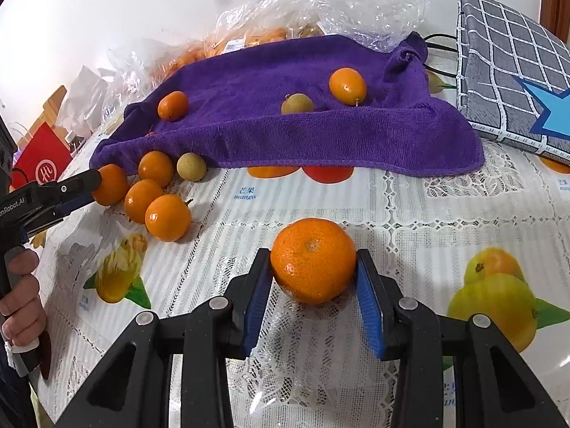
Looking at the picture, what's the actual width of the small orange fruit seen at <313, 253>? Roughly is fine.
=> 37 millimeters
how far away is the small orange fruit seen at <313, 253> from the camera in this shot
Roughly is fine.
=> 101 millimeters
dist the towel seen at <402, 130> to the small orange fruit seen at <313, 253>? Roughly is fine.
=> 93 millimeters
